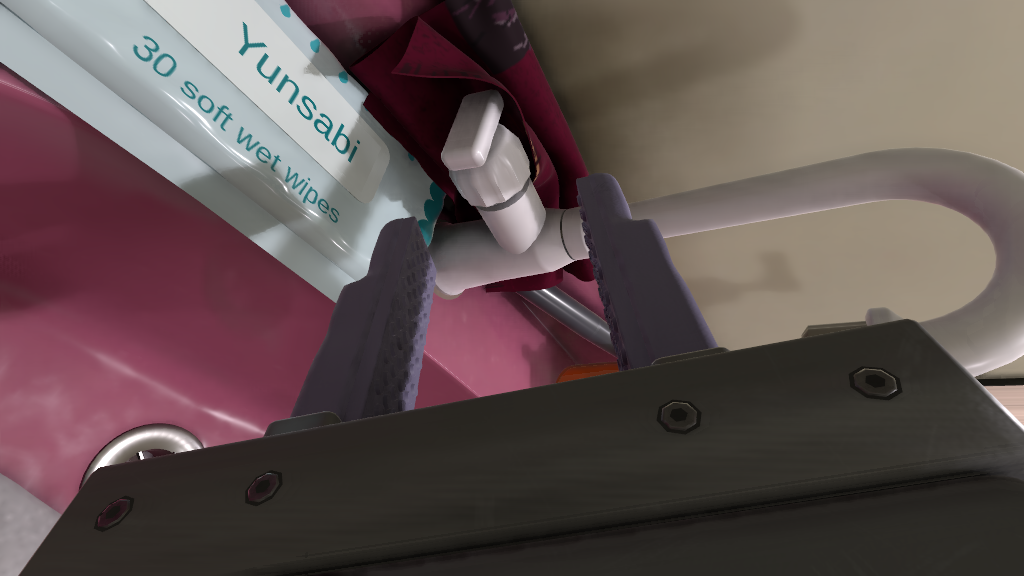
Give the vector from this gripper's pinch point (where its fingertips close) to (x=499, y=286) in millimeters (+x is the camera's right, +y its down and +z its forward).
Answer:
(-4, 17, 137)

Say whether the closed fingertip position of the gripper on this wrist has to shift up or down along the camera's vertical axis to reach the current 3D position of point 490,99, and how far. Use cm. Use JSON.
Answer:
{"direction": "up", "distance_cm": 5.2}

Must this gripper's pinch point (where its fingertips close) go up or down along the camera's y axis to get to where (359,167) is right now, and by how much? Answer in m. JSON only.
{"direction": "up", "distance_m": 0.028}

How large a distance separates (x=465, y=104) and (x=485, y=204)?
3.8 cm

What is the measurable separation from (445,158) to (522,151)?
3.3 centimetres

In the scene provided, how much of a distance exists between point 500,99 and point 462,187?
1.42 inches

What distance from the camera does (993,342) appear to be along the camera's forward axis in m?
0.127

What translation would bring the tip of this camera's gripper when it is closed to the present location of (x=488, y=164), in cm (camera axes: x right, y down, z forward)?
(-0.6, -2.7, 3.8)

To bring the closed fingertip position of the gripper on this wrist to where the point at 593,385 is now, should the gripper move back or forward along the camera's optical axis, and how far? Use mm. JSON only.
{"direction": "back", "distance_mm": 86}

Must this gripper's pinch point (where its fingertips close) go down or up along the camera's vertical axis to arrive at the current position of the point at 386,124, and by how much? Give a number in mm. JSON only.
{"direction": "up", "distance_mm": 49}

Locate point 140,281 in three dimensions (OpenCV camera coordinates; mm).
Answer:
(-160, -3, 228)

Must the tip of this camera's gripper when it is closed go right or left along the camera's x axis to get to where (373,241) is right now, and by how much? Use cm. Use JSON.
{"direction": "left", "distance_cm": 5.1}

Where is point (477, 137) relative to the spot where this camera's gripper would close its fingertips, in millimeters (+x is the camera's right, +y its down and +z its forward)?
(-9, -35, 32)

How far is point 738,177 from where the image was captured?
0.254m

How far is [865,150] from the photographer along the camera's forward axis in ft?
0.749

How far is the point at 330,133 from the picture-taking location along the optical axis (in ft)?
0.622

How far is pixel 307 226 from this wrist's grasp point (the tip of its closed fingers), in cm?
7.4

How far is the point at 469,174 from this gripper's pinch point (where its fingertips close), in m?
0.049

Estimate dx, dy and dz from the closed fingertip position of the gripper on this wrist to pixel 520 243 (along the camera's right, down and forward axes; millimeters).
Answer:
(6, -1, 70)

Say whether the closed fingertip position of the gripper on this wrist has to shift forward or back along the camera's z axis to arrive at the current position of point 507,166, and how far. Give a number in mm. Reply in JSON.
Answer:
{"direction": "forward", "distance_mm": 40}
